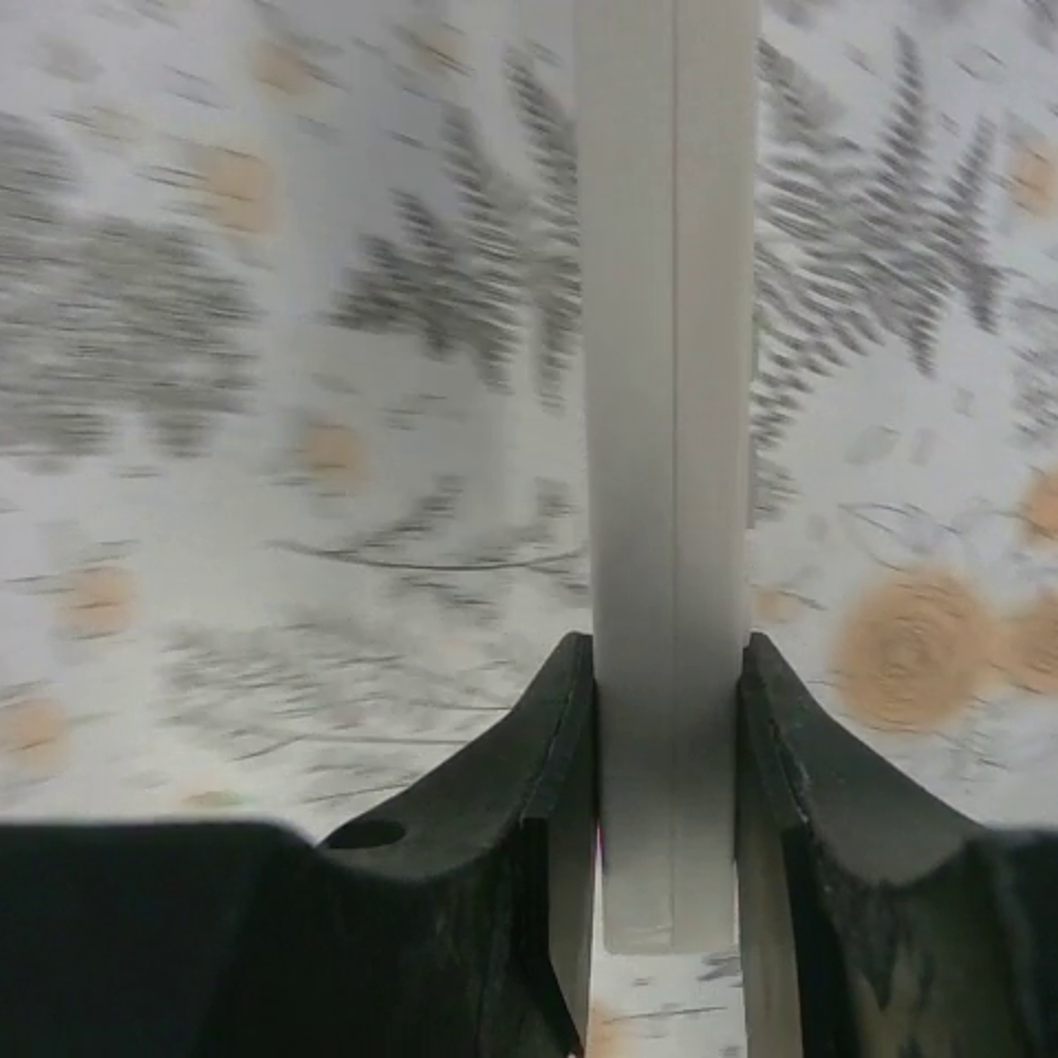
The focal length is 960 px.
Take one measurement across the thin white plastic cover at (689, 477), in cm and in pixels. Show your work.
Actual size ≈ 1.8 cm
Edge pixels: (589, 477), (748, 477)
Size in the image = 748 − 589 = 159 px
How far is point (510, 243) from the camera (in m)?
0.21
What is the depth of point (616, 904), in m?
0.13
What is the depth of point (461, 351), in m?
0.21
